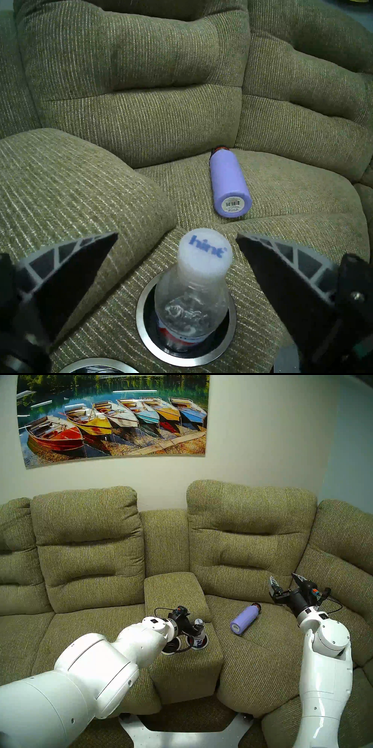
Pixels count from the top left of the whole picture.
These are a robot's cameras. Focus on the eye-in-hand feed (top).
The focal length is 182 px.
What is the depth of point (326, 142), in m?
0.60
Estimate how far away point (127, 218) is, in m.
0.19
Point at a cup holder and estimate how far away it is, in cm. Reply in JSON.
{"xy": [145, 335], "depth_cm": 16.4}
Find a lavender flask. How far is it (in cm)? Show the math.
Pixel: (227, 187)
Edges: (212, 188), (244, 176)
Span in the image = √((244 − 212)² + (188 − 176)²) = 34 px
Actual span ≈ 7.1 cm
Depth = focal length × actual span / span in the image = 182 × 7.1 / 34 = 38.0 cm
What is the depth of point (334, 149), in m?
0.60
